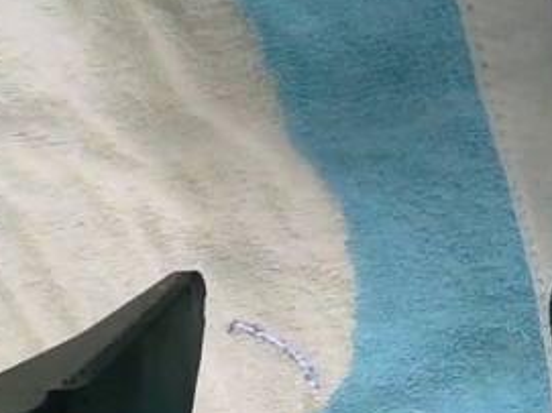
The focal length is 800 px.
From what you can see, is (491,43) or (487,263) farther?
(487,263)

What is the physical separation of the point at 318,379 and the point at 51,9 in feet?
0.354

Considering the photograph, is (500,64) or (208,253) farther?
(208,253)

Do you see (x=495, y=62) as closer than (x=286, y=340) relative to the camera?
Yes

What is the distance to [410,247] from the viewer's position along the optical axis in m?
0.172

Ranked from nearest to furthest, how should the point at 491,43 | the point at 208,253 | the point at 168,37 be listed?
the point at 491,43 → the point at 168,37 → the point at 208,253

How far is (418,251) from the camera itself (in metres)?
0.172

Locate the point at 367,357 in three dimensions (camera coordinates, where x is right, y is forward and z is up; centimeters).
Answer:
(2.3, 19.5, -3.7)

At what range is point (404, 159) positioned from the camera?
0.529 ft

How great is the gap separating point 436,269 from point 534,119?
0.043 metres

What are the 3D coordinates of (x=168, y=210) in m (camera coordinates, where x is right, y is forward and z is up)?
(-0.025, 0.194, -0.001)

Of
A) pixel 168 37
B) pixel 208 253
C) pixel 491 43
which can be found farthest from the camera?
pixel 208 253

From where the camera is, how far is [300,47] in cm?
15.6

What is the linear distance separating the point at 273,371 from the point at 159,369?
8.7 cm

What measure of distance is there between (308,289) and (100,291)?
60mm

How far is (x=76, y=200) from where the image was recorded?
20.3cm

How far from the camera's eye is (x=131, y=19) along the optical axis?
0.168 m

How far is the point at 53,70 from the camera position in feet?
0.598

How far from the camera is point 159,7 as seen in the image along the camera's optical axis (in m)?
0.163

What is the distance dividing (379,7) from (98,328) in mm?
75

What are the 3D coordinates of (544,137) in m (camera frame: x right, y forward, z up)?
(0.051, 0.147, 0.013)

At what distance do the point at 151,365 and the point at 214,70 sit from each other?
69 millimetres

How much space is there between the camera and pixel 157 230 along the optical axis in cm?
19.9
